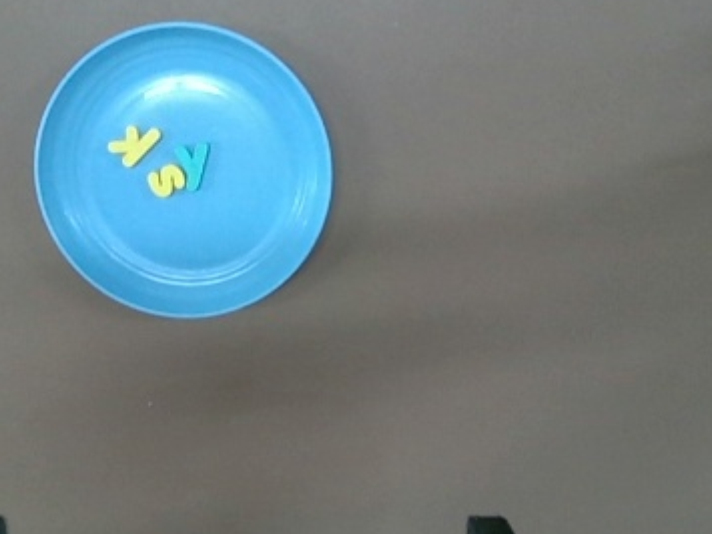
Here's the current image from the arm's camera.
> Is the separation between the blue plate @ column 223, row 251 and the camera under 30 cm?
no
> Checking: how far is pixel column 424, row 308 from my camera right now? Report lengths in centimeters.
about 57.2 cm
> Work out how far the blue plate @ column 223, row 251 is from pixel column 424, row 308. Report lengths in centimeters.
about 15.1 cm
